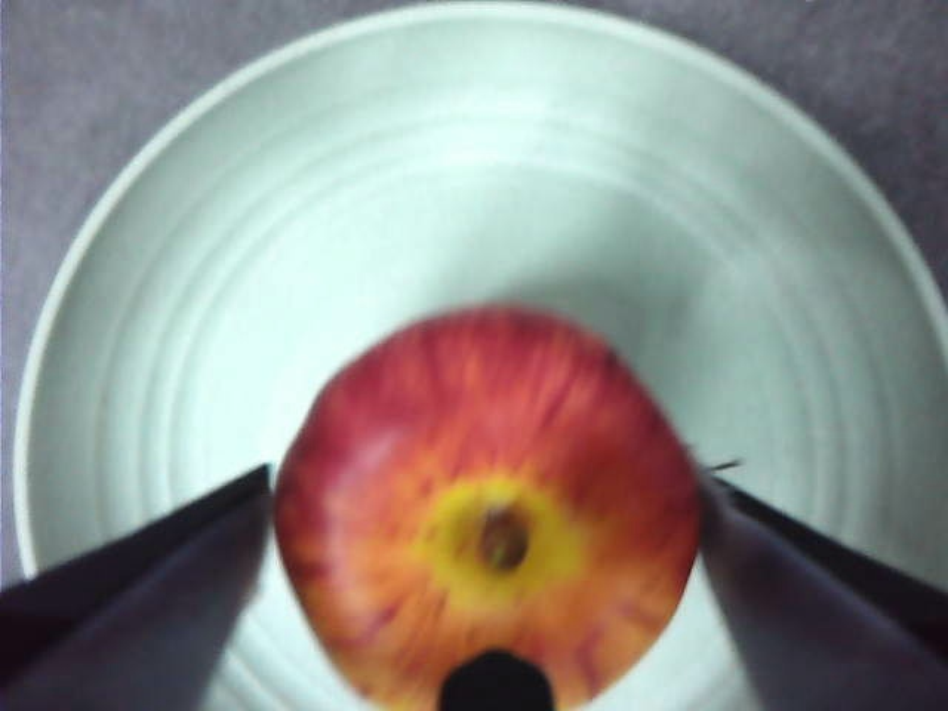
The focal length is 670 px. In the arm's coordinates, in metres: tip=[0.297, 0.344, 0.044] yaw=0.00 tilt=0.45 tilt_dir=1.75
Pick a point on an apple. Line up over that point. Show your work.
Apple: pixel (489, 505)
Spot straight below the gripper: (485, 482)
Gap right in the image ≈ 0.004 m
Gap up in the image ≈ 0.001 m
Image right, in the arm's axes = (cos(yaw), sin(yaw)) = (cos(0.00), sin(0.00)) = (1.000, 0.000)
Image up, in the arm's axes = (-sin(yaw), cos(yaw)) = (0.000, 1.000)
Move = gap right × image right + gap up × image up = 0.004 × (1.000, 0.000) + 0.001 × (0.000, 1.000) = (0.004, 0.001) m
Target = tip + move = (0.297, 0.344) + (0.004, 0.001) = (0.301, 0.345) m
Distance to move = √(0.004² + 0.001²) = 0.004 m
Lined up already (within 0.02 m)? 0.004 < 0.02, so yes
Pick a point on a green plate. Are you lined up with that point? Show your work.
Green plate: pixel (489, 194)
Spot straight below the gripper: (485, 482)
Gap right in the image ≈ -0.002 m
Gap up in the image ≈ 0.066 m
Image right, in the arm's axes = (cos(yaw), sin(yaw)) = (cos(0.00), sin(0.00)) = (1.000, 0.000)
Image up, in the arm's axes = (-sin(yaw), cos(yaw)) = (0.000, 1.000)
Move = gap right × image right + gap up × image up = -0.002 × (1.000, 0.000) + 0.066 × (0.000, 1.000) = (-0.002, 0.066) m
Target = tip + move = (0.297, 0.344) + (-0.002, 0.066) = (0.295, 0.410) m
Distance to move = √((-0.002)² + 0.066²) = 0.066 m
Lined up (within 0.02 m)? 0.066 ≥ 0.02, so no
